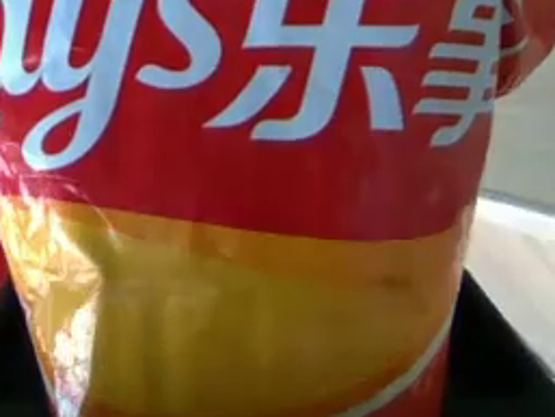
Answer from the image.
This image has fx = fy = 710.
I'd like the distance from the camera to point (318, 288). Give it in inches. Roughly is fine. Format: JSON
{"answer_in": 3}
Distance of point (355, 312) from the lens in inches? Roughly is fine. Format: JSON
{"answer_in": 3}
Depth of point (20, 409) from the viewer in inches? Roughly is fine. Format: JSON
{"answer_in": 3}
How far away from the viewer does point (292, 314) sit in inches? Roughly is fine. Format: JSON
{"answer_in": 3}
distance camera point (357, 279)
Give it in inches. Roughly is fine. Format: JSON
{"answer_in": 3}
